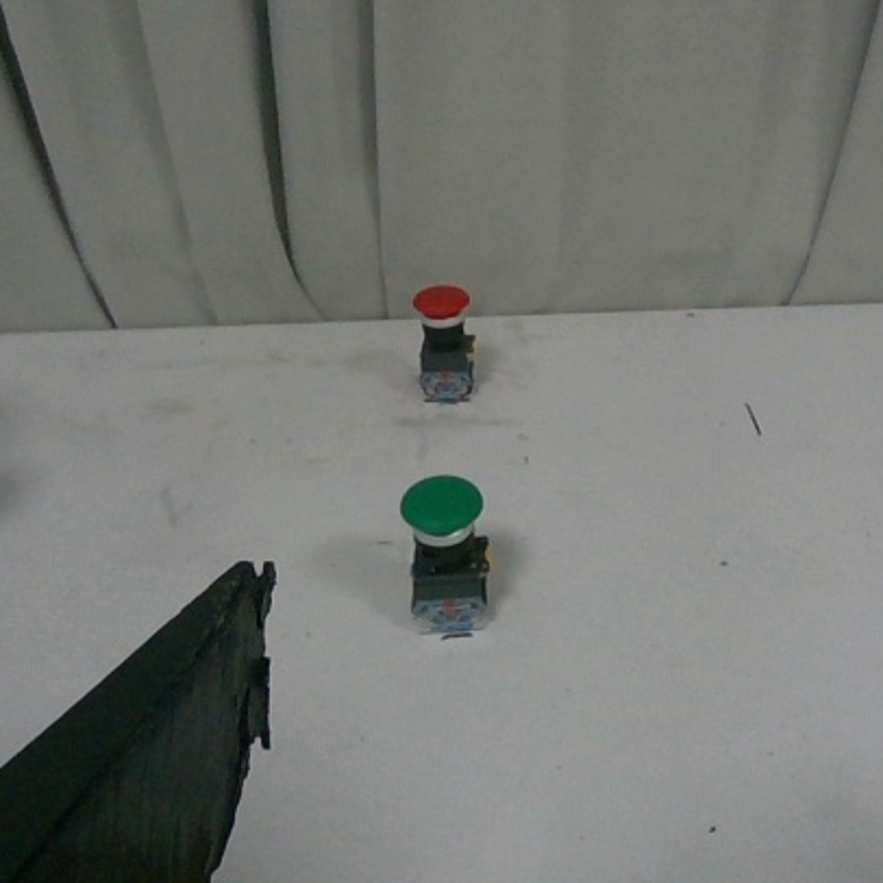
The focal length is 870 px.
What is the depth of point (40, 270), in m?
0.679
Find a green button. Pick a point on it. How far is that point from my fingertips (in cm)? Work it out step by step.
Where the fingertips would meet: pixel (583, 566), depth: about 10.0 cm
Green button: pixel (442, 503), depth: about 40.2 cm
Forward = object depth - fingertip depth = 40.2 - 10.0 = 30.2 cm
Right of the fingertips: about -4.2 cm
Down from the fingertips: about 3.9 cm
Straight-line distance = sqrt(forward^2 + right^2 + down^2) = sqrt(30.2^2 + (-4.2)^2 + 3.9^2) = 30.7 cm
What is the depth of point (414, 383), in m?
0.636
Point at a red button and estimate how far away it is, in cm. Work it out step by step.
Position in the image: (442, 301)
Edge pixels: (414, 302), (468, 302)
Size in the image = 468 - 414 = 54 px
Real size: about 3.7 cm
Distance = focal length * real size / size in the image = 870 * 3.7 / 54 = 59.6 cm
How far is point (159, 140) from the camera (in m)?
0.619
